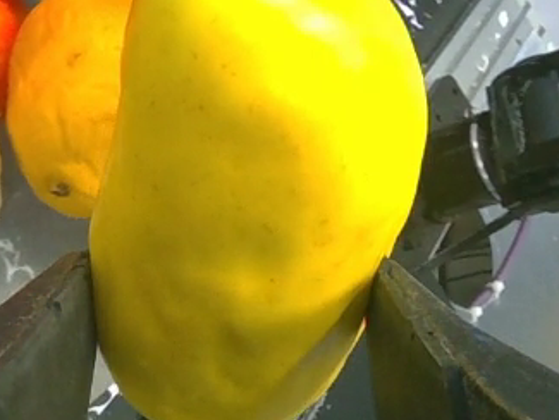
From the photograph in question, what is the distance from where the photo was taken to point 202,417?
5.47 inches

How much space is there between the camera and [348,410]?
1.435ft

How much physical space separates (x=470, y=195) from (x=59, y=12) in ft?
1.058

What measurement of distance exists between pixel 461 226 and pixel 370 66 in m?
0.467

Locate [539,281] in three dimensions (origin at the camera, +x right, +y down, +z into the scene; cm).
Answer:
(21.3, 5.8, 62.5)

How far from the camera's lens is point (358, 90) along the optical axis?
10.0cm

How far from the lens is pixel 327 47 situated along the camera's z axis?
96mm

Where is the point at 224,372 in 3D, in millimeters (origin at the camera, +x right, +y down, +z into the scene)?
(-10, 28, 129)

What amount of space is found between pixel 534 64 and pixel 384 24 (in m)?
0.367

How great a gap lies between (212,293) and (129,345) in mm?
25

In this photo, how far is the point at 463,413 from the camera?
8.5cm

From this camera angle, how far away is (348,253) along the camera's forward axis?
117mm

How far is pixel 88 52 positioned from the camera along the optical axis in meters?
0.229

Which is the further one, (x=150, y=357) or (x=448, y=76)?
(x=448, y=76)

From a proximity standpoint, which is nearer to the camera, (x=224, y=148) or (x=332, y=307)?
(x=224, y=148)

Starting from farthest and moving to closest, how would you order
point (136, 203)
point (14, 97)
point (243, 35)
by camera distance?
point (14, 97) > point (136, 203) > point (243, 35)

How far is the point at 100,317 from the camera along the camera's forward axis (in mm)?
135

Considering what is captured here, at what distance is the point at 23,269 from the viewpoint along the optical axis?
320 millimetres

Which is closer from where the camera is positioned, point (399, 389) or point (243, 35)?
point (243, 35)

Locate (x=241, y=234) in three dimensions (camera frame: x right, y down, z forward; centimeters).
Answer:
(-0.6, 0.4, 11.0)

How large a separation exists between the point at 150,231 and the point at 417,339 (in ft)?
0.141

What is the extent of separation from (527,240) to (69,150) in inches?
18.97

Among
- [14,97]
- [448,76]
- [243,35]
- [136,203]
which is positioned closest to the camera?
[243,35]
